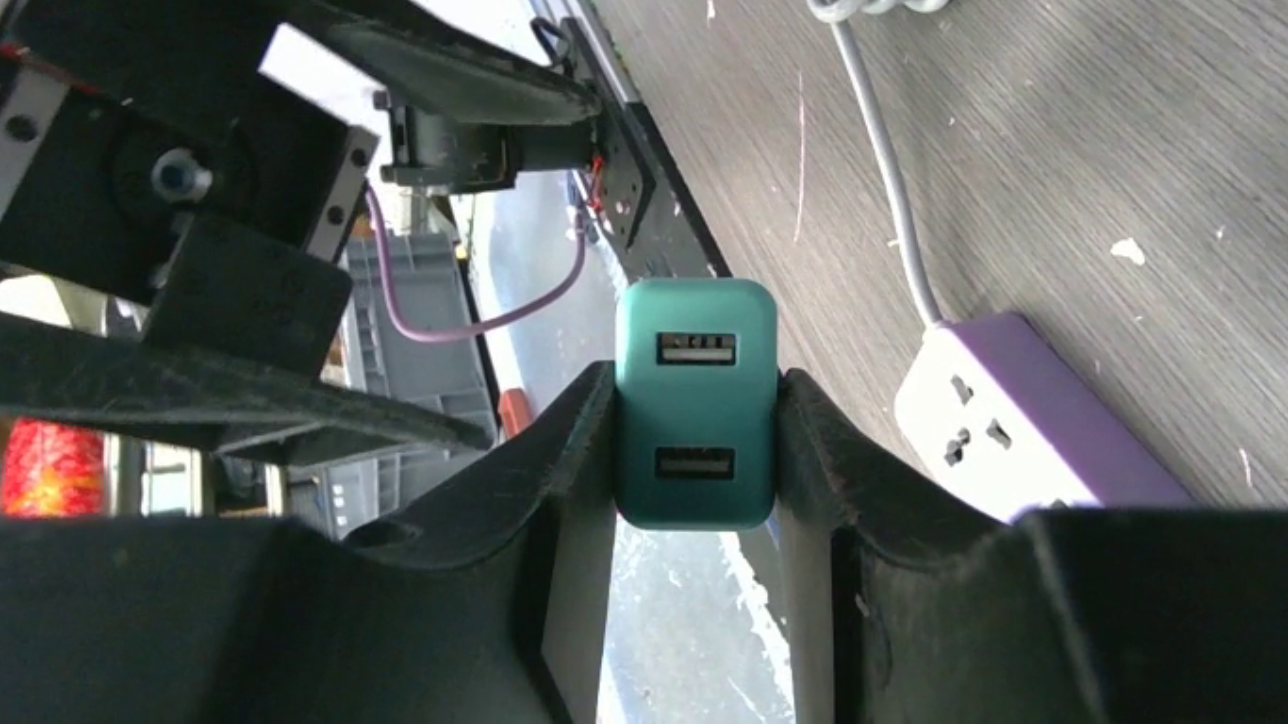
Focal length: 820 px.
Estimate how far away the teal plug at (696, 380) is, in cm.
12.8
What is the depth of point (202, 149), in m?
0.217
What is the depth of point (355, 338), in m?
1.195
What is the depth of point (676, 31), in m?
0.487
